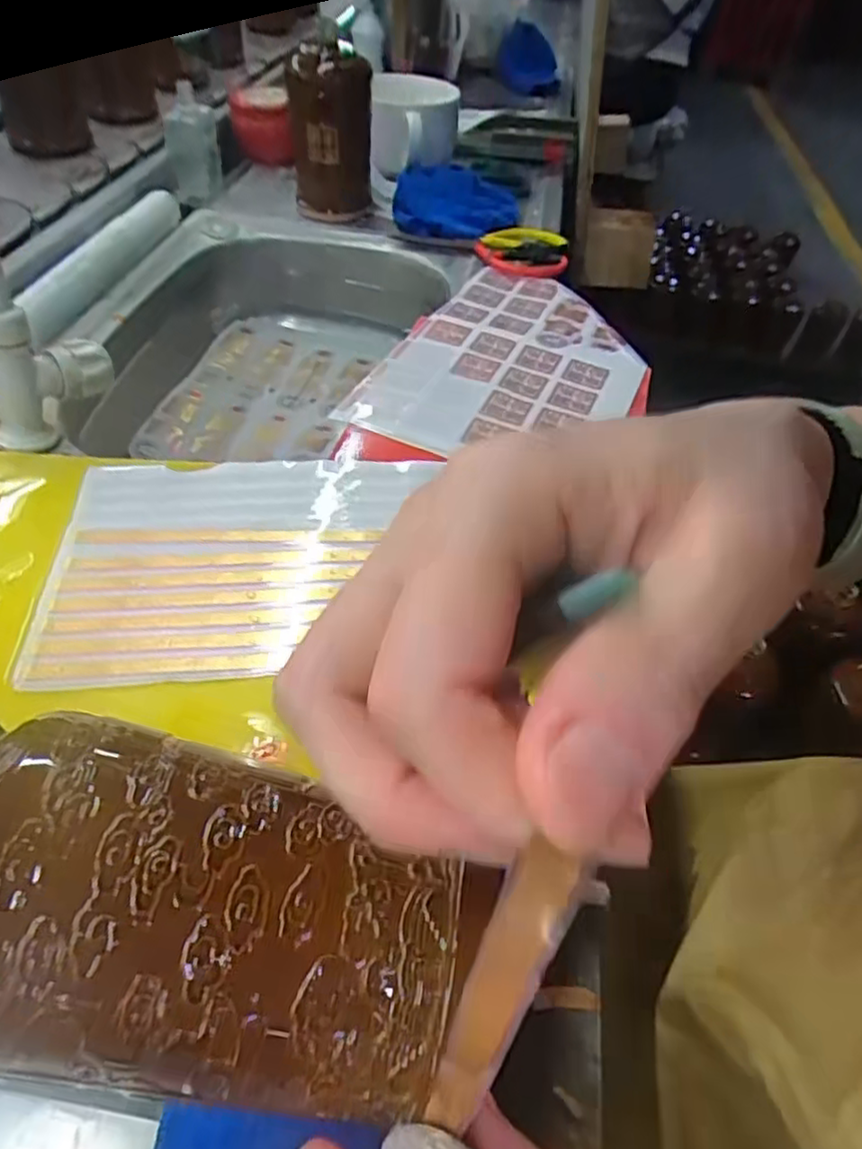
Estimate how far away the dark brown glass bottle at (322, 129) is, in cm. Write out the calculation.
Edge pixels: (330, 40), (330, 222)
True size ≈ 20.2 cm
Size in the image = 222 - 40 = 182 px
Focal length ≈ 660 px
Distance = focal length · true size / size in the image = 660 · 20.2 / 182 = 73.3 cm
